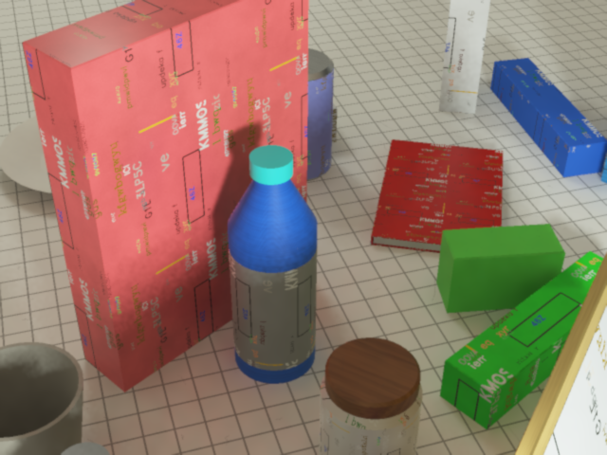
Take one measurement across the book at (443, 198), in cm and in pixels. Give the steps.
Actual span ≈ 11.8 cm
Edge pixels: (380, 192), (501, 204)
Span in pixels = sqrt((501 - 380)^2 + (204 - 192)^2) = 122 px
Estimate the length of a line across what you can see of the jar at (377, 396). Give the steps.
Actual span ≈ 6.5 cm
Edge pixels: (321, 396), (422, 396)
Span in pixels = 422 - 321 = 101 px
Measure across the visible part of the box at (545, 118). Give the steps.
Actual span ≈ 5.6 cm
Edge pixels: (527, 134), (568, 100)
Span in pixels = sqrt((568 - 527)^2 + (134 - 100)^2) = 53 px
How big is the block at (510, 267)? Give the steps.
Actual span ≈ 10.4 cm
Edge pixels: (437, 272), (562, 264)
Span in pixels = sqrt((562 - 437)^2 + (272 - 264)^2) = 125 px
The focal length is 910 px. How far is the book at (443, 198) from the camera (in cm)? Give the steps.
Depth = focal length * actual span / span in pixels = 910 * 11.8 / 122 = 88.0 cm
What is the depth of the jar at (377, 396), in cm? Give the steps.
Depth = focal length * actual span / span in pixels = 910 * 6.5 / 101 = 58.6 cm
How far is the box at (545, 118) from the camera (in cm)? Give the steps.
Depth = focal length * actual span / span in pixels = 910 * 5.6 / 53 = 96.2 cm
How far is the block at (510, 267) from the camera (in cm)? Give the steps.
Depth = focal length * actual span / span in pixels = 910 * 10.4 / 125 = 75.7 cm
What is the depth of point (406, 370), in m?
0.579
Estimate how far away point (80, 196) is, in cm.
59.8
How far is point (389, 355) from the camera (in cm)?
58.9
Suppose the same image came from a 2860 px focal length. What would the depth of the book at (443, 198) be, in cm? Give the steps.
Depth = focal length * actual span / span in pixels = 2860 * 11.8 / 122 = 276.6 cm
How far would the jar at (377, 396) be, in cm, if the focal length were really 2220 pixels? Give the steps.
Depth = focal length * actual span / span in pixels = 2220 * 6.5 / 101 = 142.9 cm
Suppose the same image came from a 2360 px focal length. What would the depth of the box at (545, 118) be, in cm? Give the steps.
Depth = focal length * actual span / span in pixels = 2360 * 5.6 / 53 = 249.4 cm
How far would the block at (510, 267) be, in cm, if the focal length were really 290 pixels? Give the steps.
Depth = focal length * actual span / span in pixels = 290 * 10.4 / 125 = 24.1 cm
